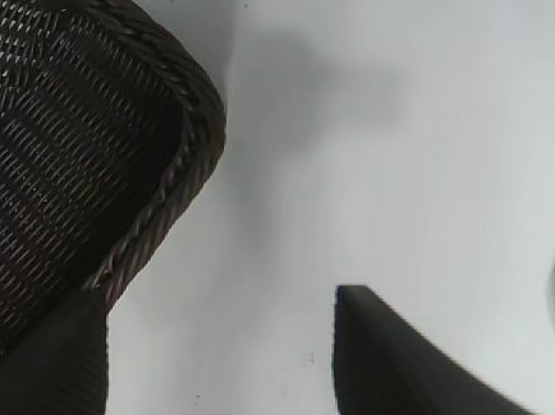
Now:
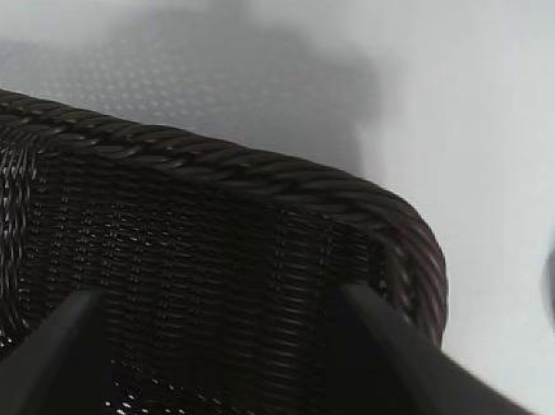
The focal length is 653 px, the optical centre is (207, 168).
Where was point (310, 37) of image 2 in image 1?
[315, 47]
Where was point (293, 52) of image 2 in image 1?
[298, 62]
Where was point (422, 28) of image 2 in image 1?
[427, 38]
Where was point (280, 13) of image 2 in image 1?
[286, 23]
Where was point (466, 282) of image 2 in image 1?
[471, 291]
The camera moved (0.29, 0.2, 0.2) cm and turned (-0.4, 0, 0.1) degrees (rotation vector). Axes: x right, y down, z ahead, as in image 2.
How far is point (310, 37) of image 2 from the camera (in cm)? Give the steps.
In image 1: (315, 47)
Lens distortion: small
Corrected for the turn = (315, 47) rotated by (0.4, 0, -0.1) degrees = (315, 42)
Parallax in x = 315 - 310 = 5 px, too small to triangulate
Depth by eye ~ 33.5 cm
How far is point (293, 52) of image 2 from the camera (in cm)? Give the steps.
In image 1: (298, 62)
Lens distortion: small
Corrected for the turn = (298, 62) rotated by (0.4, 0, -0.1) degrees = (298, 57)
Parallax in x = 298 - 293 = 5 px, too small to triangulate
Depth by eye ~ 33.9 cm
